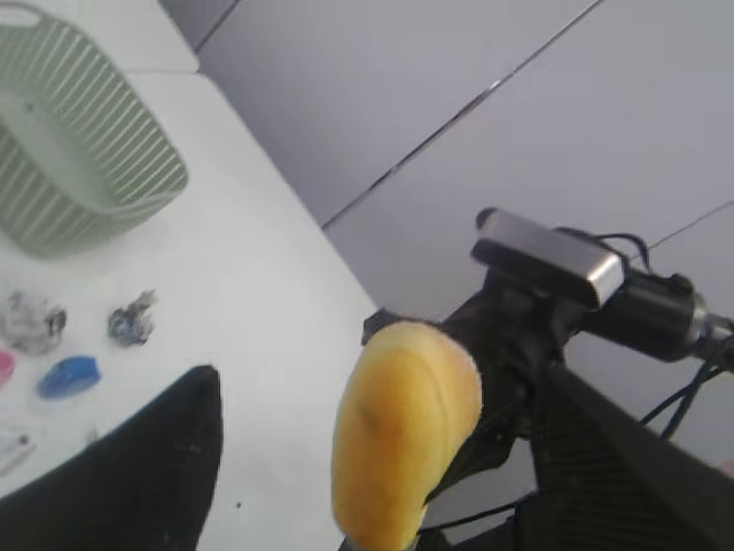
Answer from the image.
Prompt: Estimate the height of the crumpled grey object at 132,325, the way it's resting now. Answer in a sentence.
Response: As it sits, the crumpled grey object at 132,325 is 1.5 inches tall.

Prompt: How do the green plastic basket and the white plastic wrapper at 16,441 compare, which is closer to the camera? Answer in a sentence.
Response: Between the green plastic basket and the white plastic wrapper at 16,441, the one more in the foreground is the white plastic wrapper.

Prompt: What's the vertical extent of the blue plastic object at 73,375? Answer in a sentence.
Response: As it sits, the blue plastic object at 73,375 is 1.4 inches tall.

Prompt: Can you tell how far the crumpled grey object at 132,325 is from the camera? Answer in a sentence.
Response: The distance from the camera to the crumpled grey object at 132,325 comes out to 20.1 inches.

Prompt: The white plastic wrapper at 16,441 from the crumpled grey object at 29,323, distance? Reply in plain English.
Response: Straight-line distance, the white plastic wrapper at 16,441 to the crumpled grey object at 29,323: 3.4 inches.

